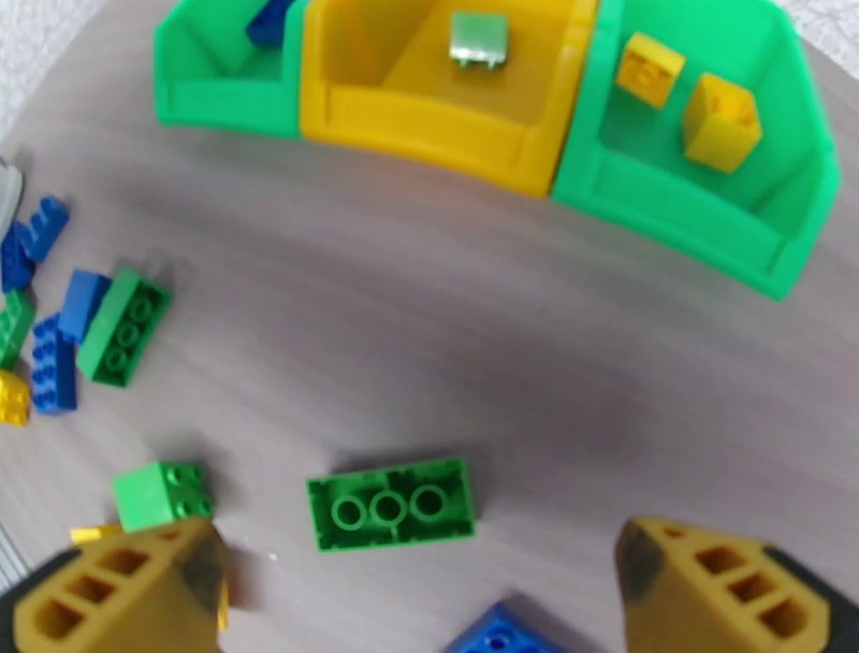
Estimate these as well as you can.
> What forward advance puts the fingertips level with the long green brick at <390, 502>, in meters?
Around 0.06 meters forward.
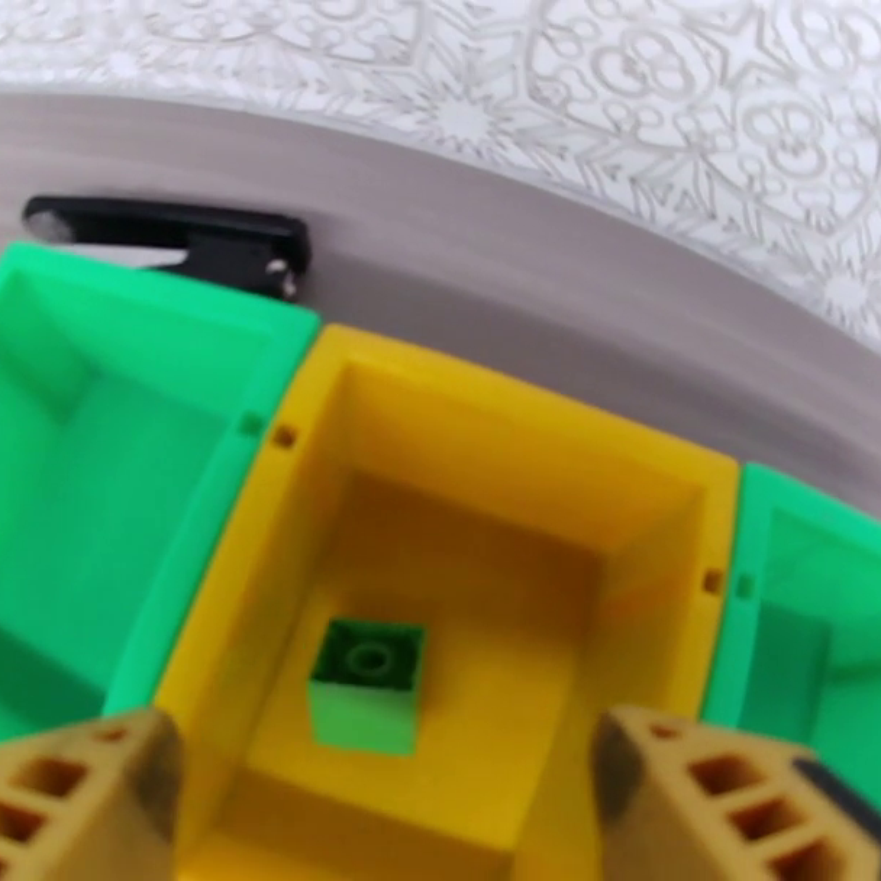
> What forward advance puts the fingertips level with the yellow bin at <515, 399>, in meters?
Around 0.08 meters forward.
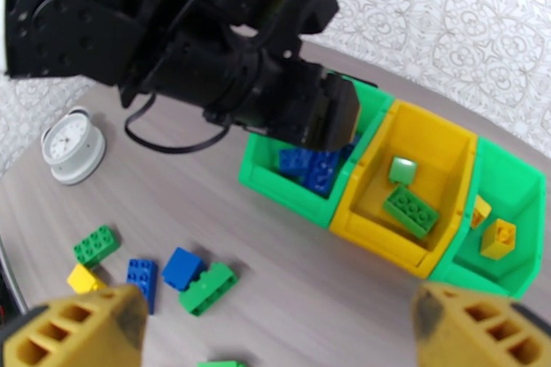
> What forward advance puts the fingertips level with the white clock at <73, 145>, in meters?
Around 0.29 meters forward.
